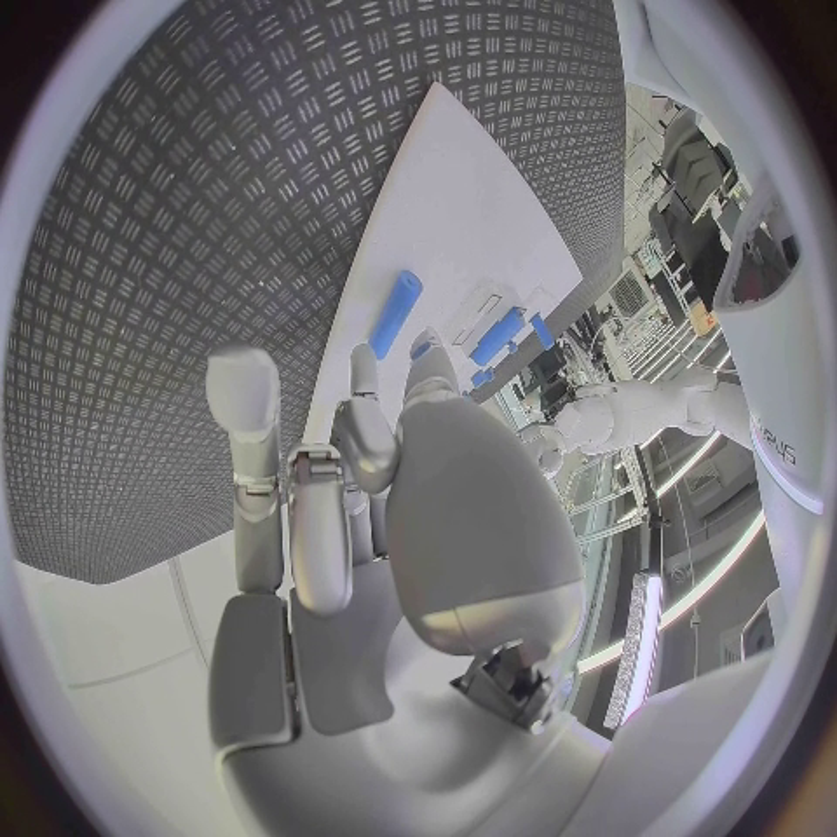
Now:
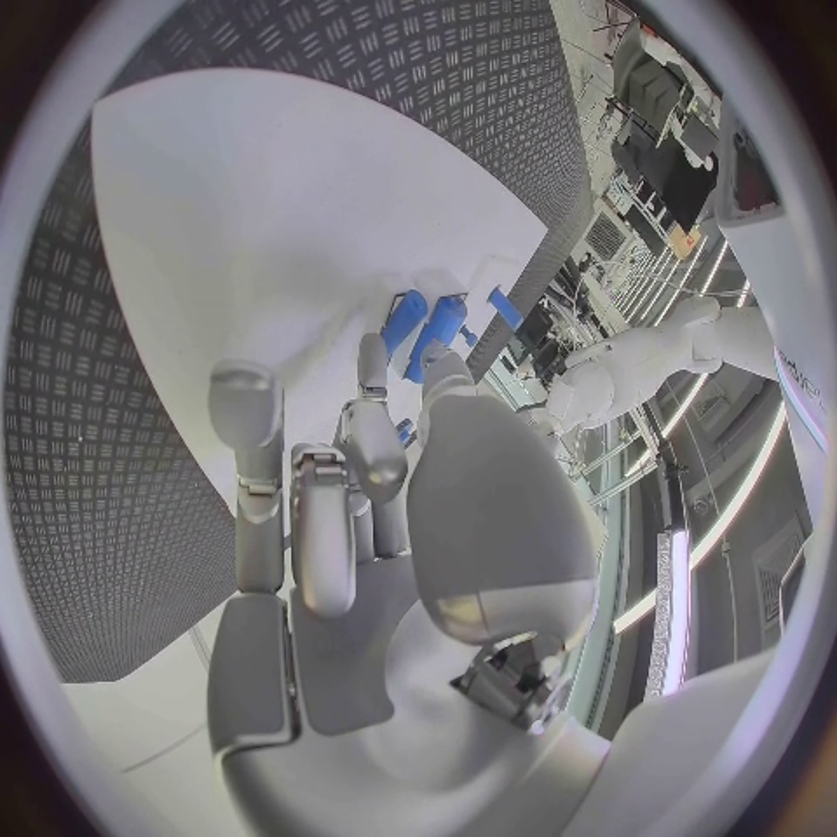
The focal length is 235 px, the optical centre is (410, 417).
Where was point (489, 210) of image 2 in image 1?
[551, 254]
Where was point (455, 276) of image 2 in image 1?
[519, 293]
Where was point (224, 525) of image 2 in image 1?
[289, 435]
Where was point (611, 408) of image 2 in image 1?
[608, 441]
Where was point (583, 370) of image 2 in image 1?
[590, 402]
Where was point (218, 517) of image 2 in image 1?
[292, 423]
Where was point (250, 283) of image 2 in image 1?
[435, 244]
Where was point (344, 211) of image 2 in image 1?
[490, 229]
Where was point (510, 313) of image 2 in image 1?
[544, 334]
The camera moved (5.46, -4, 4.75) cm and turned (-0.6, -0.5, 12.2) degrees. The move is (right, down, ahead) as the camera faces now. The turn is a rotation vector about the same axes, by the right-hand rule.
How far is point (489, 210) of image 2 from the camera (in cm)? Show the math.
In image 1: (551, 254)
Lens distortion: too large to triangulate
Depth ≈ 13.5 cm
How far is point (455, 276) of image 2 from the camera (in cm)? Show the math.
In image 1: (519, 293)
Lens distortion: too large to triangulate
Depth ≈ 16.5 cm
